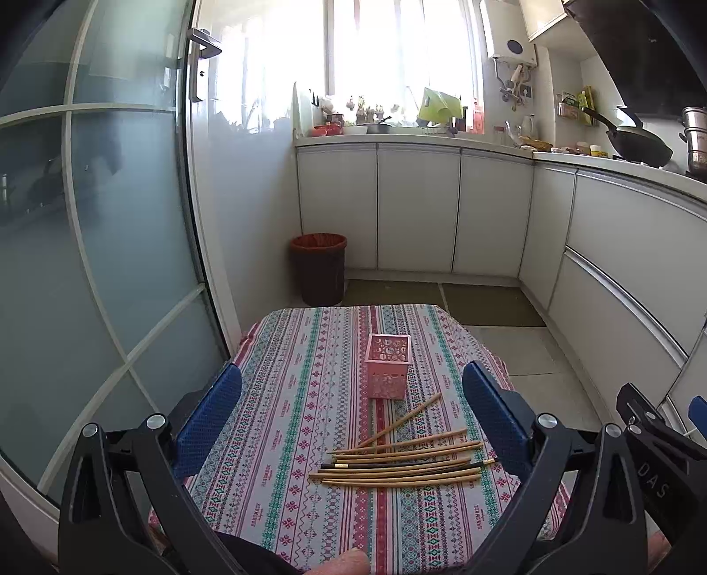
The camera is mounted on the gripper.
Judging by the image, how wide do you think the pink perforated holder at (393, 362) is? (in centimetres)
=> 6.9 centimetres, roughly.
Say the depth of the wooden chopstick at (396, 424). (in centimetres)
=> I'd say 42.0 centimetres.
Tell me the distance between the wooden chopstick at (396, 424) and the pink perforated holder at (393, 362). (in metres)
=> About 0.111 metres apart.
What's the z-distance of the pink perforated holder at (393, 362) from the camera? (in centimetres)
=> Depth: 43.1 centimetres.
